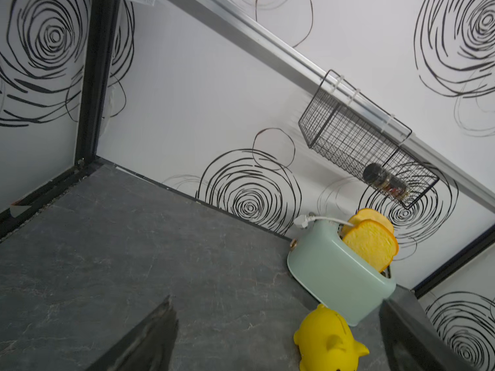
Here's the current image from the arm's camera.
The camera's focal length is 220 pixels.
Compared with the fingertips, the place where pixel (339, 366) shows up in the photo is lower.
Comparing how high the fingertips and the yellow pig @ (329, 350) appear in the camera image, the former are higher.
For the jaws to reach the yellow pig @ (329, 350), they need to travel 8.9 centimetres right, 31.8 centimetres down and 14.7 centimetres forward.
